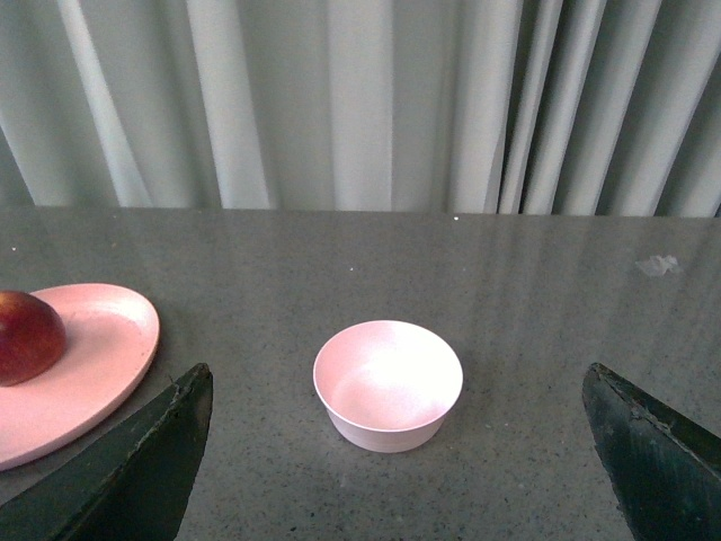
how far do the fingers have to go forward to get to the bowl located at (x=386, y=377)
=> 244mm
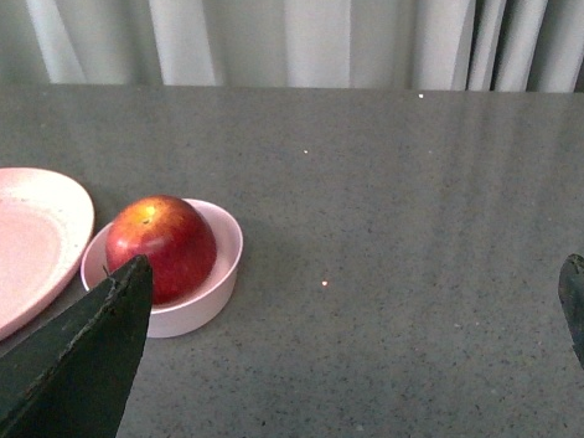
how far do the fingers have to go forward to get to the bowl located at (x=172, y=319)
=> 165mm
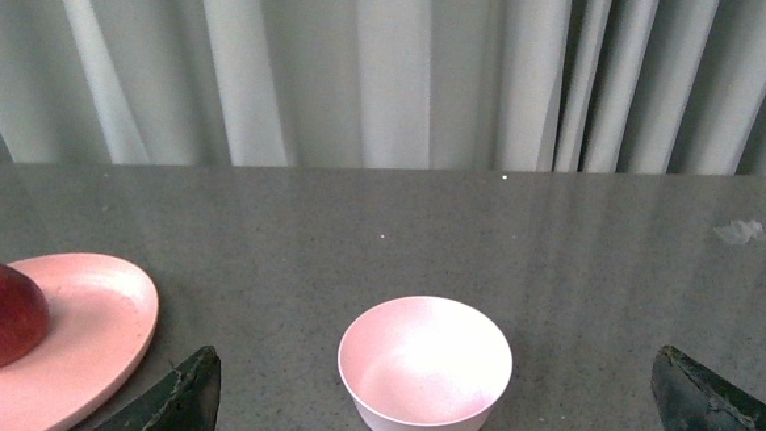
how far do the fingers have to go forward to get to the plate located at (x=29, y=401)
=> 199mm
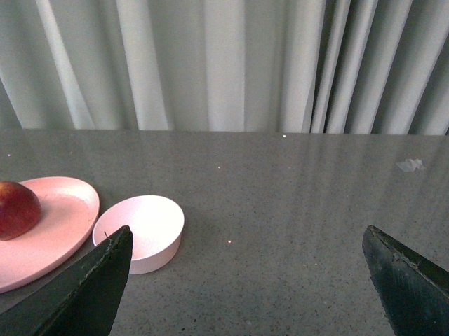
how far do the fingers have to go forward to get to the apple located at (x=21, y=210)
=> 245mm
